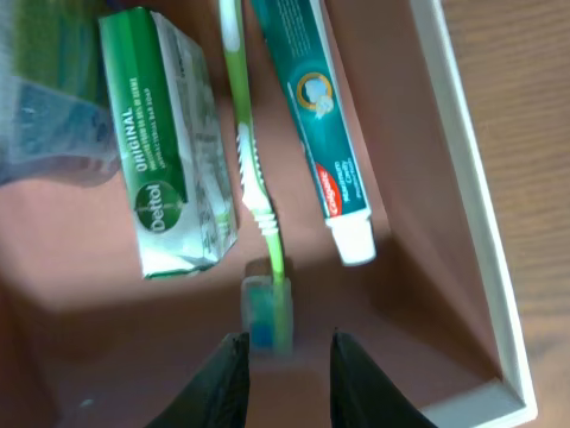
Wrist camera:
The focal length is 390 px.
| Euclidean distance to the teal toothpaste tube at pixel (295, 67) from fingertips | 11.8 cm |
